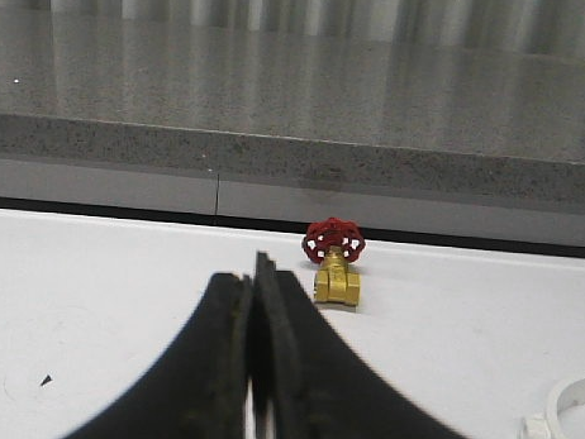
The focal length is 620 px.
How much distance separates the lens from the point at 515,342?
0.479 meters

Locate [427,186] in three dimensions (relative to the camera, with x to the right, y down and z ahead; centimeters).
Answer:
(12.3, -3.1, 57.9)

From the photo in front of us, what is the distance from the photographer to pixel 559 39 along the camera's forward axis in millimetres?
1146

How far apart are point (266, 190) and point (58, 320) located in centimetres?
22.7

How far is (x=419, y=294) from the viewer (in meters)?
0.525

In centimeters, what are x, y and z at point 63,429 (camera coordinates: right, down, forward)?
(-12.9, 11.8, 35.5)

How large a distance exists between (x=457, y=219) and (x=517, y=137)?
0.334 feet

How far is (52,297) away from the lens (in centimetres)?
46.5

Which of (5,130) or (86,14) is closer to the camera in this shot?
(5,130)

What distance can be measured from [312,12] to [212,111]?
54.3cm

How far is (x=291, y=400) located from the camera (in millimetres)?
79

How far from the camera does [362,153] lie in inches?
22.14

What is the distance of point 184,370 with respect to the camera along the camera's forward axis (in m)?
0.084

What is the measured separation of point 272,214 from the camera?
0.604m

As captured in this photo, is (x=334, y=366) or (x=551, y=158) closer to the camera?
(x=334, y=366)

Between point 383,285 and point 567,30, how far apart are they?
0.829 m

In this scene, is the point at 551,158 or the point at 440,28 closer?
the point at 551,158

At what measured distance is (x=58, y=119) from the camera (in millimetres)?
547

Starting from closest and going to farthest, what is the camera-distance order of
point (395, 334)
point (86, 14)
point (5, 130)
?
point (395, 334) < point (5, 130) < point (86, 14)

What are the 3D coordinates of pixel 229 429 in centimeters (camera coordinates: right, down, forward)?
(-0.7, 2.3, 7.1)

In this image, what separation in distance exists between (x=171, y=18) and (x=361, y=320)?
80.0cm

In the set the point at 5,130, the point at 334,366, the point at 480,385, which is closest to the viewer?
the point at 334,366

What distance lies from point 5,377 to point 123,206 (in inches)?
9.44
